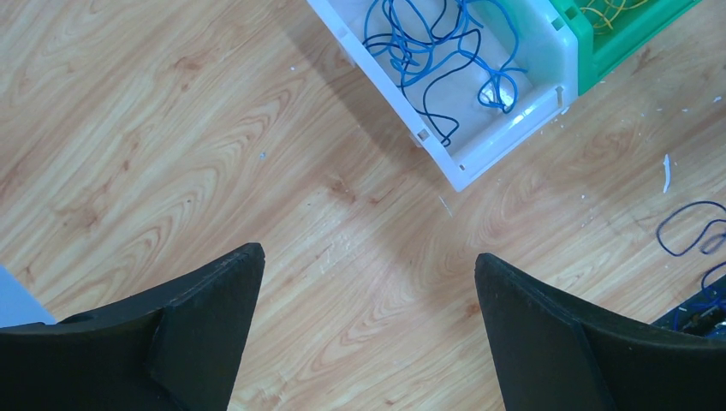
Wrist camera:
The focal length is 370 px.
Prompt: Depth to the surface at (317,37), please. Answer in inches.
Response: 12.8

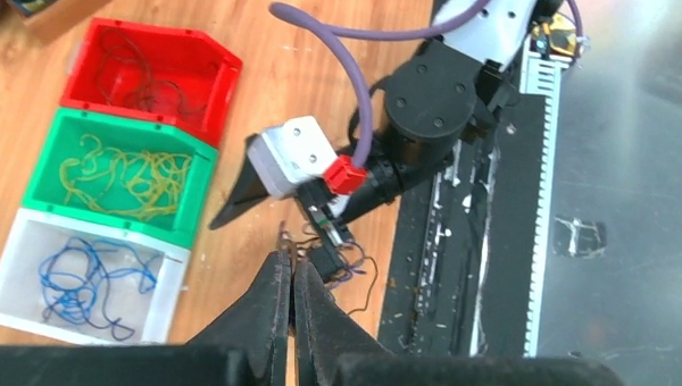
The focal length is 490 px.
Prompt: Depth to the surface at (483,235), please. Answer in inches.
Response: 22.5

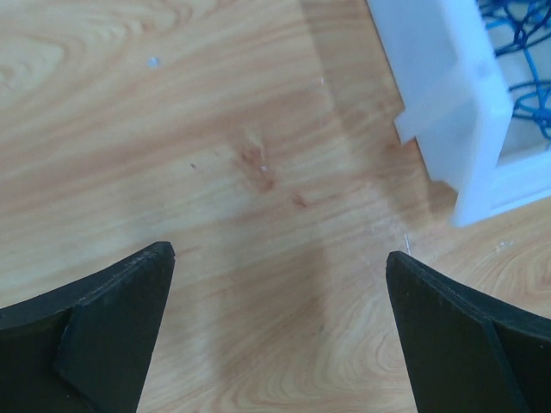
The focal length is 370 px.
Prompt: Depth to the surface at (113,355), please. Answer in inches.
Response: 3.9

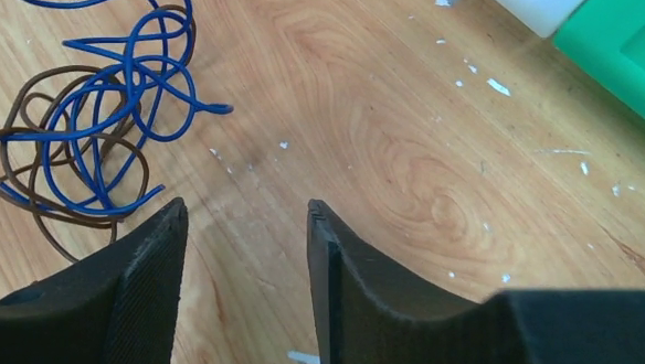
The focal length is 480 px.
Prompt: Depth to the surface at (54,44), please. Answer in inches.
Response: 7.4

